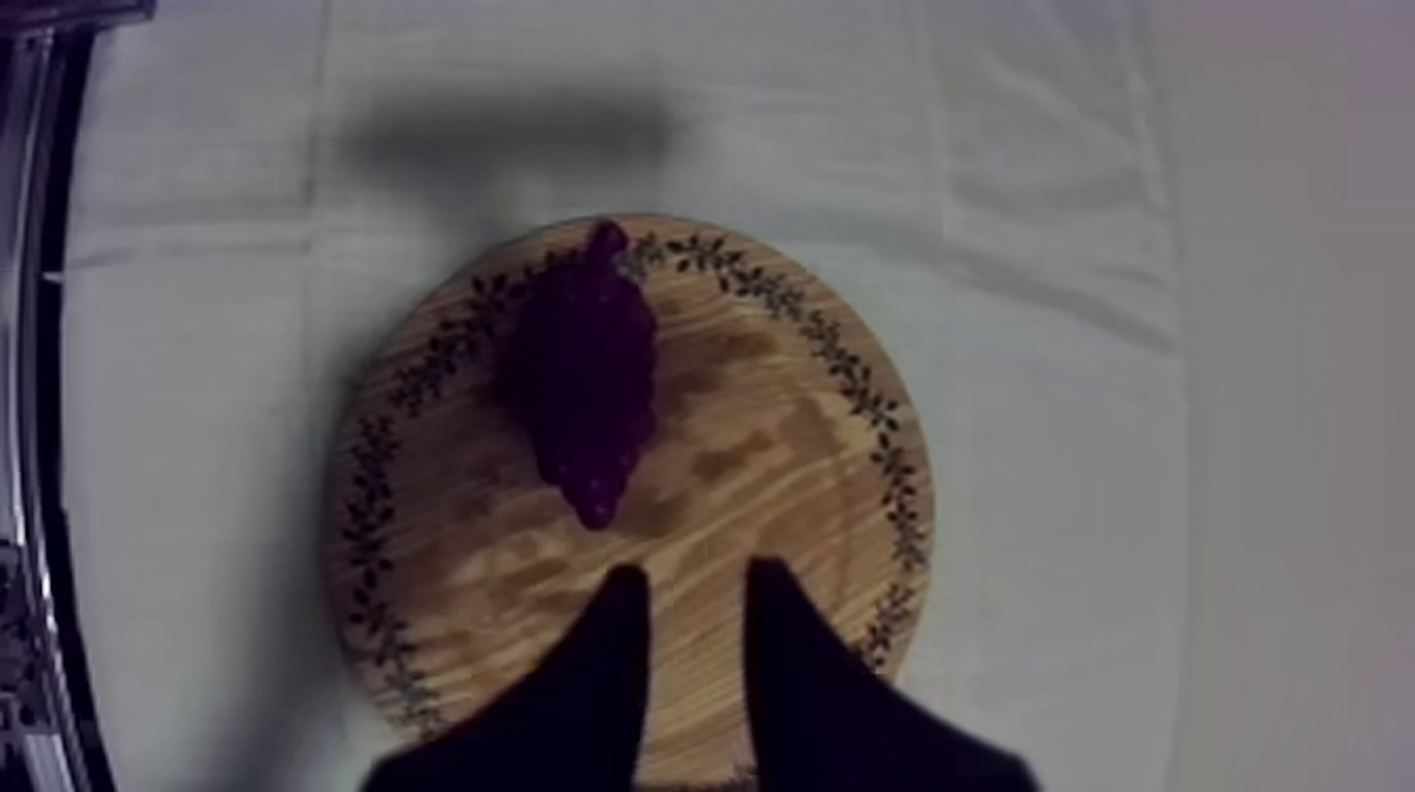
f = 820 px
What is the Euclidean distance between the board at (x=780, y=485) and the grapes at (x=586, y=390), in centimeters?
The distance is about 12.4 centimeters.
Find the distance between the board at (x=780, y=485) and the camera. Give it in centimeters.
Roughly 40.7 centimeters.
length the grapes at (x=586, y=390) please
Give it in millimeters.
Roughly 113 millimeters at its longest.
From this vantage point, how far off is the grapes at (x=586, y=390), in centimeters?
The camera is 32.8 centimeters from the grapes at (x=586, y=390).
